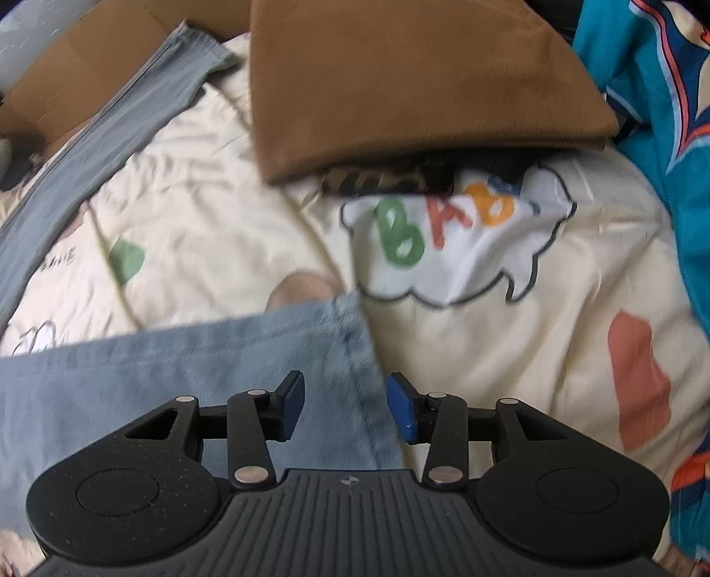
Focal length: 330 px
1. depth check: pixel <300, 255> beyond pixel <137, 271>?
Nope
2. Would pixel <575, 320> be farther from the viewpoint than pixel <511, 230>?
Nope
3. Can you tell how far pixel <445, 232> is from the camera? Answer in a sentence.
It's 211 mm away.
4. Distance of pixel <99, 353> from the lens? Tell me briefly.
Around 227 mm.
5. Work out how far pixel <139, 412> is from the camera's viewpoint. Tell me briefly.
Maybe 207 mm.
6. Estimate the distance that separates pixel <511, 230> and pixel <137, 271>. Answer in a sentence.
It comes to 308 mm.
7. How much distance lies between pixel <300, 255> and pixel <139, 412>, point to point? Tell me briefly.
Estimated: 176 mm.
